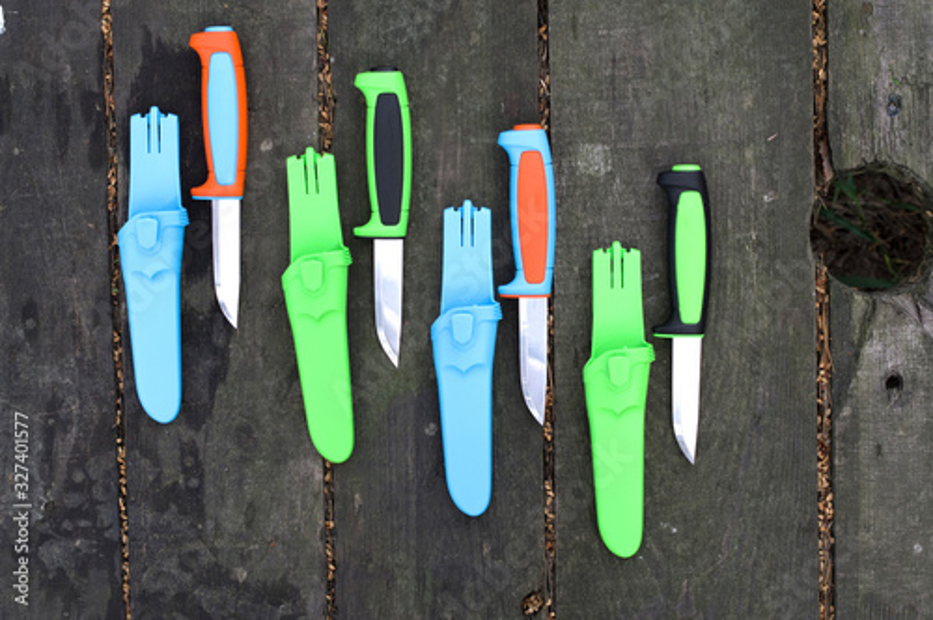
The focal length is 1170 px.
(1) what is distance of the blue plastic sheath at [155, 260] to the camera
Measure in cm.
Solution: 81.1
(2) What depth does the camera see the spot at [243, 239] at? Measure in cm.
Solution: 82.6
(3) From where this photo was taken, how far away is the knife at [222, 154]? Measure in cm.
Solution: 80.5
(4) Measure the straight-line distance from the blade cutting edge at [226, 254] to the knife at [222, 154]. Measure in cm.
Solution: 6.9
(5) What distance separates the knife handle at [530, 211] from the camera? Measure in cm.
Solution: 80.0
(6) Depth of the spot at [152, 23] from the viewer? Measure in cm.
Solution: 82.6
